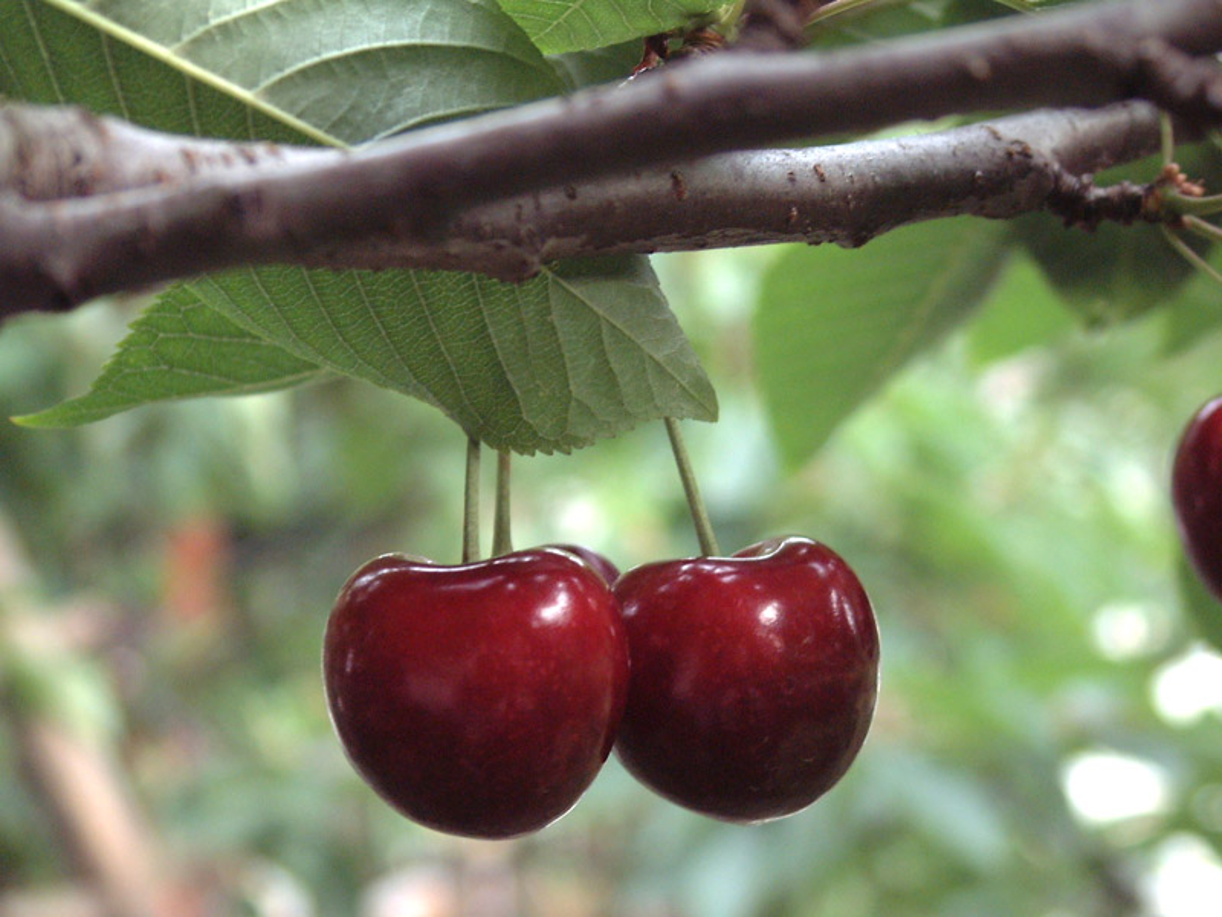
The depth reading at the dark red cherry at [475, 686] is 6 inches.
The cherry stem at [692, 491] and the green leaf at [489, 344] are 1 inch apart.
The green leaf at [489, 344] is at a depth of 6 inches.
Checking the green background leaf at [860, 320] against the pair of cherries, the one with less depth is the pair of cherries.
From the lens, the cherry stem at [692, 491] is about 7 inches away.
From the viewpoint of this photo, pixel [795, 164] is 6 inches away.
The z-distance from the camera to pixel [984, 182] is 6 inches.
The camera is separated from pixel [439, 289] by 6 inches.
